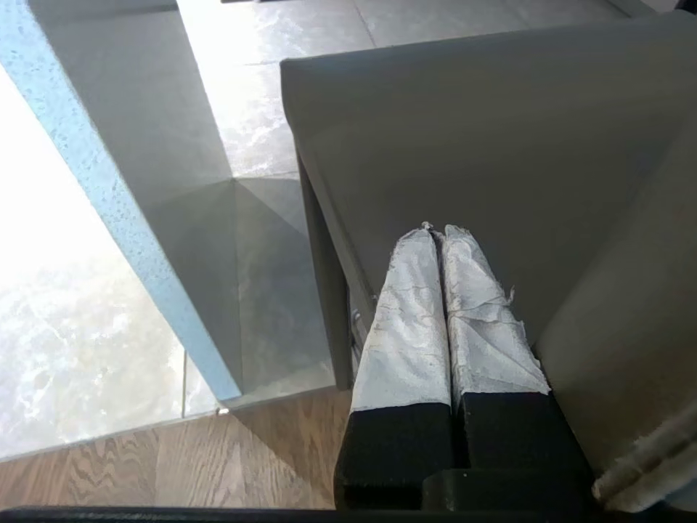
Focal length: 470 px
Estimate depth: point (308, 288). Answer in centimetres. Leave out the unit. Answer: 97
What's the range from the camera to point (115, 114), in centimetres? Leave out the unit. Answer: 50
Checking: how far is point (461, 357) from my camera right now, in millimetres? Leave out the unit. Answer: 87
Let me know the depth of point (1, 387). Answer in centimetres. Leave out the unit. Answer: 88
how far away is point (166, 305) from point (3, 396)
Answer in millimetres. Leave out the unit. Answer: 483
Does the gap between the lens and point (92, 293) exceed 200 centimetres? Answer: nope
